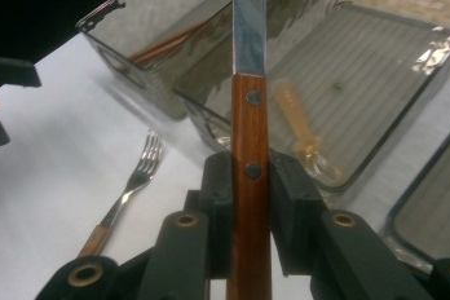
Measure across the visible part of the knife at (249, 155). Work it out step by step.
Actual size ~ 1.2 cm
Edges: (232, 155), (268, 155)
Apparent size = 268 - 232 = 36 px
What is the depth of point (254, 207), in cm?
8.6
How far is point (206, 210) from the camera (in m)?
0.07
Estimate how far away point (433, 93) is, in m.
0.24
